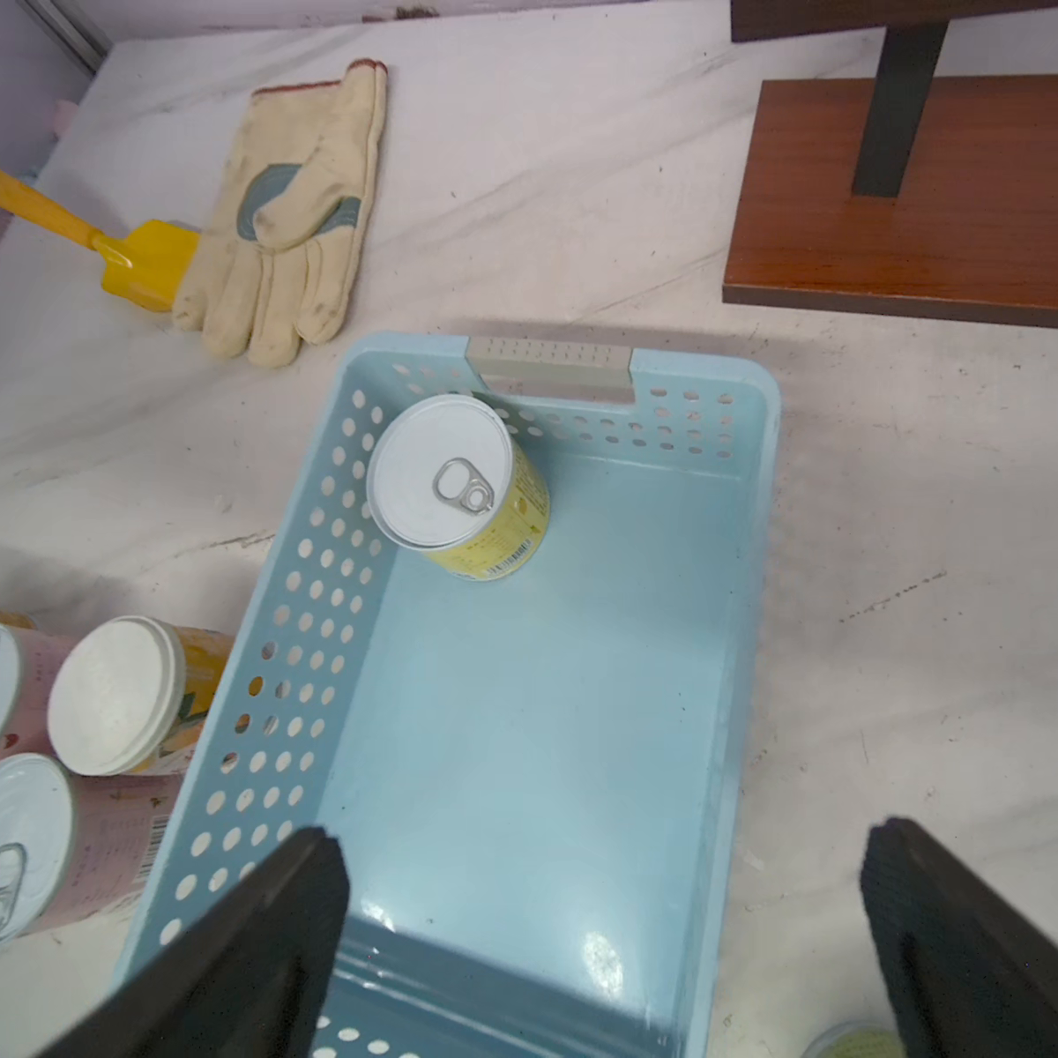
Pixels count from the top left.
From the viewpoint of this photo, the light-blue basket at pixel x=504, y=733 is 30cm away.
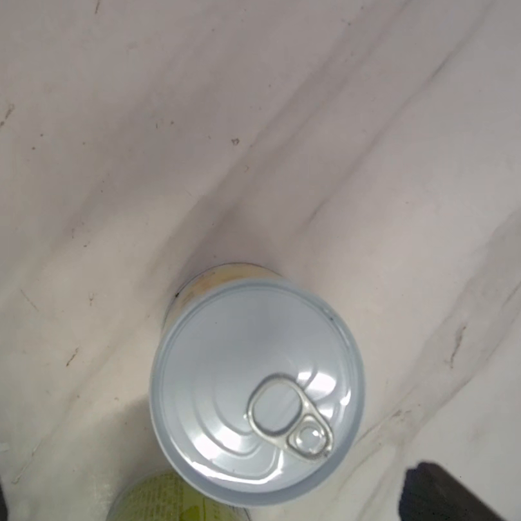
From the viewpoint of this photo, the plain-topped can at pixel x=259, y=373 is 15cm away.
